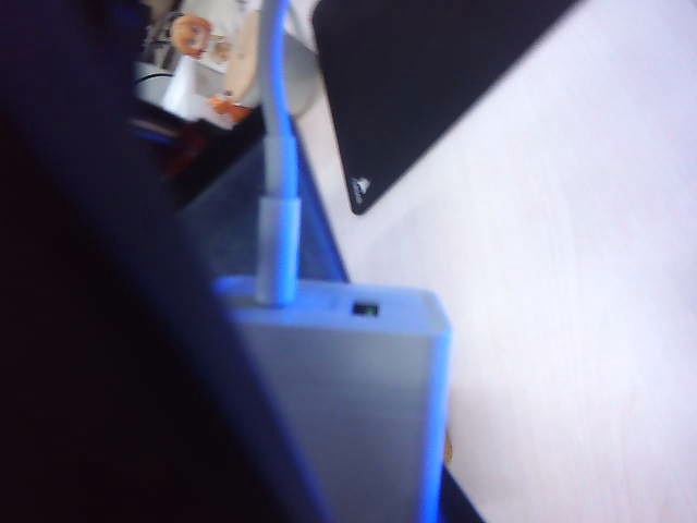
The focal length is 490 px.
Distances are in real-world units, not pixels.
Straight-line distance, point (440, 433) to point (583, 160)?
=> From point (440, 433) to point (583, 160) it is 260 mm.
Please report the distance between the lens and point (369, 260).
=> Measured from the camera, point (369, 260) is 437 mm away.
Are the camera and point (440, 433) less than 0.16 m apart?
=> Yes
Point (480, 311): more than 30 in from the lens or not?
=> No
